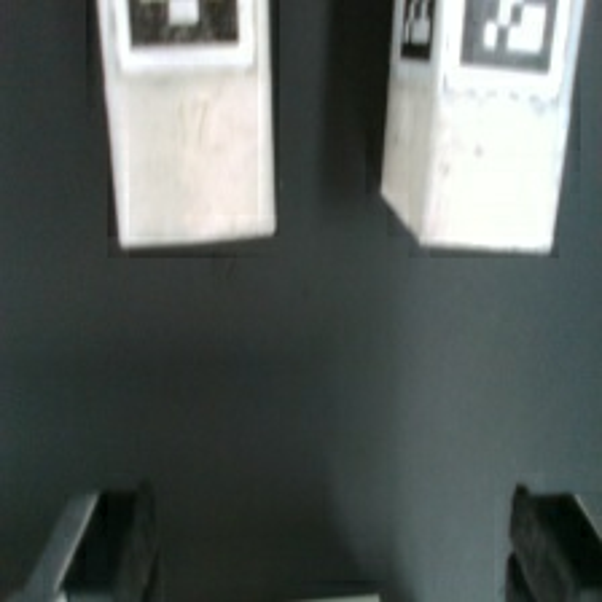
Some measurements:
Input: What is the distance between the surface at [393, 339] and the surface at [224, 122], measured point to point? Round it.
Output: roughly 7 cm
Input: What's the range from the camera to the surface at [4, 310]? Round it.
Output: roughly 11 cm
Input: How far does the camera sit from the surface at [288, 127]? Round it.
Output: roughly 11 cm
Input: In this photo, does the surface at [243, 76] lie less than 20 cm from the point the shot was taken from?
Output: yes
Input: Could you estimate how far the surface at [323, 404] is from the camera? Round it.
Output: roughly 13 cm
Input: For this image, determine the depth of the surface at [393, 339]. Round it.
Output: roughly 13 cm
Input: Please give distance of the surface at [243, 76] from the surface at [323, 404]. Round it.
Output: roughly 7 cm
